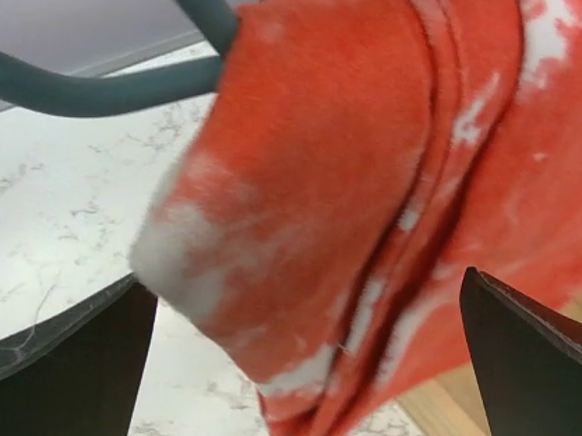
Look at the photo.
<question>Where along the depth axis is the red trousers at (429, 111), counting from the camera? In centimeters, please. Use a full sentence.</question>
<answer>The camera sees the red trousers at (429, 111) at a depth of 11.2 cm.</answer>
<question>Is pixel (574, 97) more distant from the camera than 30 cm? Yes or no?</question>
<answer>No</answer>
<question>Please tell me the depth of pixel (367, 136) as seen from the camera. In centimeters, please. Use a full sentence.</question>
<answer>Measured from the camera, pixel (367, 136) is 10.7 cm away.</answer>
